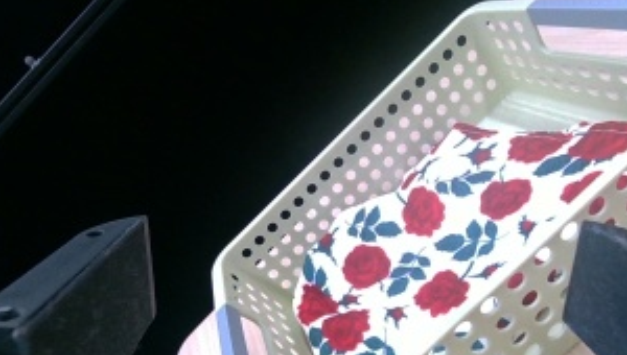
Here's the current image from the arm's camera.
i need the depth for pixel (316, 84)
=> Roughly 1022 millimetres.
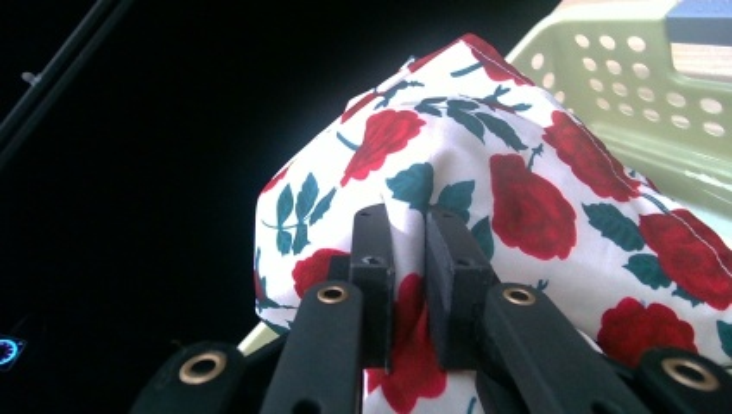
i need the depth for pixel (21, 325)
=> Roughly 817 millimetres.
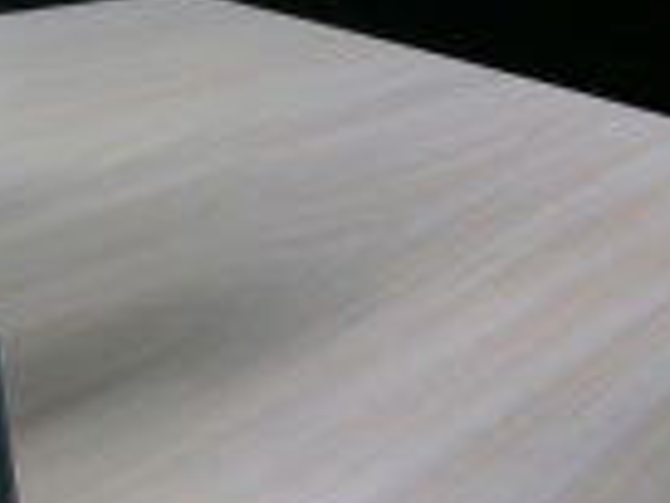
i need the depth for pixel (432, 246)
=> Roughly 387 millimetres.
